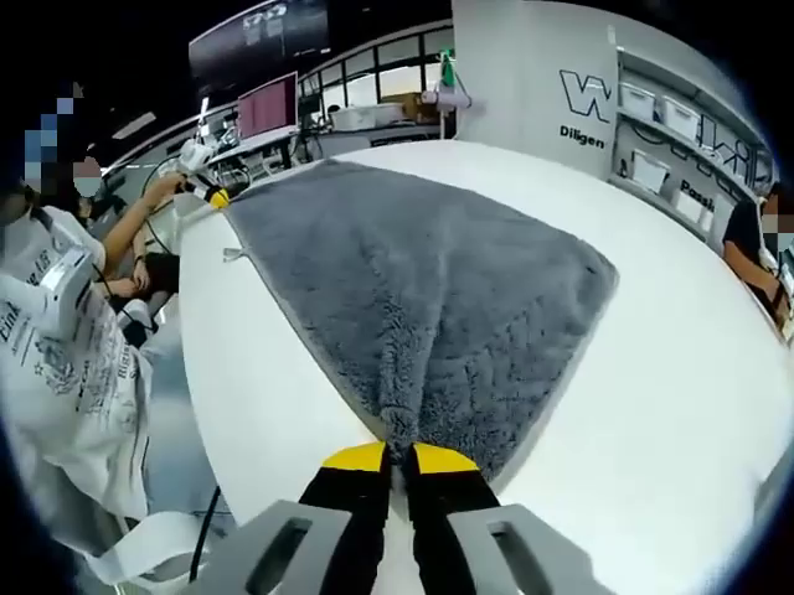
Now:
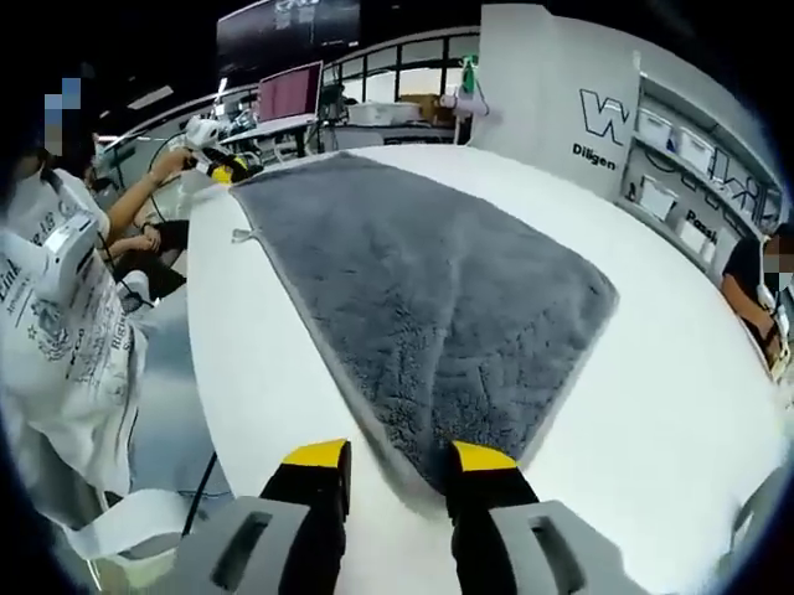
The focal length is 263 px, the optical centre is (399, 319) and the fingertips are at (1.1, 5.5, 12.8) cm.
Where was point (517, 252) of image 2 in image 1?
[507, 239]
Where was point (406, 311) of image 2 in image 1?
[395, 305]
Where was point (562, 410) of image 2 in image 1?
[561, 402]
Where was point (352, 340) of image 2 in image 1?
[346, 346]
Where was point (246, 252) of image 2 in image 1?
[238, 270]
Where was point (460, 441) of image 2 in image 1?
[429, 444]
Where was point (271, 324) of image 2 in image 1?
[262, 340]
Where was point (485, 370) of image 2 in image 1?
[472, 369]
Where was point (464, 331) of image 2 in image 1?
[453, 328]
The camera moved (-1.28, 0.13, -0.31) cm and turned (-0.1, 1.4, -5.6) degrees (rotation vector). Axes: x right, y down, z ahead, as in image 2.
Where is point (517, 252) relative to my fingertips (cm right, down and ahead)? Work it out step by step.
In image 1: (507, 239)
Lens distortion: too large to triangulate
Estimated depth ≈ 26.6 cm
Right of the camera ≈ 13.3 cm
Down from the camera ≈ -7.5 cm
Offset = (right, down, depth) − fingertips = (13.3, -7.5, 26.6) − (1.1, 5.5, 12.8) = (12.2, -13.0, 13.8) cm
Is that point where the fingertips would close? no
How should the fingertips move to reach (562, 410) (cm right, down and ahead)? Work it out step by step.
In image 1: (561, 402)
Lens distortion: too large to triangulate
Estimated depth ≈ 14.0 cm
Right of the camera ≈ 10.7 cm
Down from the camera ≈ 6.0 cm
Offset = (right, down, depth) − fingertips = (10.7, 6.0, 14.0) − (1.1, 5.5, 12.8) = (9.6, 0.5, 1.2) cm
Is that point where the fingertips would close? no
